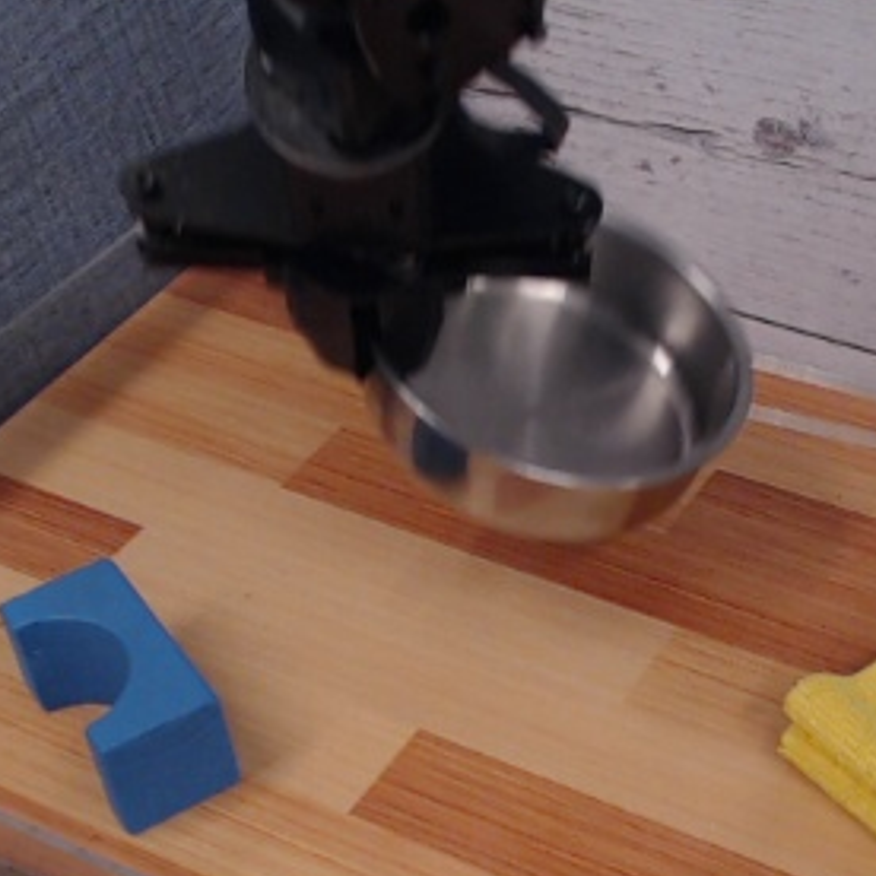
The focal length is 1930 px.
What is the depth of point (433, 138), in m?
0.37
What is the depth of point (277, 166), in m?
0.41
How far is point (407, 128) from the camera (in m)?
0.37
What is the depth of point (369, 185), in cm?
38.9
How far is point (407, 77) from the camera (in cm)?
33.9
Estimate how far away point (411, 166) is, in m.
0.38
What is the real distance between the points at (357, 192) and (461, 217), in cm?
3.0
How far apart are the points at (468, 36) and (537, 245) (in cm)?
9.0
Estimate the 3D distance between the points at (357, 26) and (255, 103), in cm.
4.0
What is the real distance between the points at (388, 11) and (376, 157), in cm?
5.3
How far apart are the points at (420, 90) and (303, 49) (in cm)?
2.2
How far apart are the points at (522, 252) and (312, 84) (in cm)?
8.6
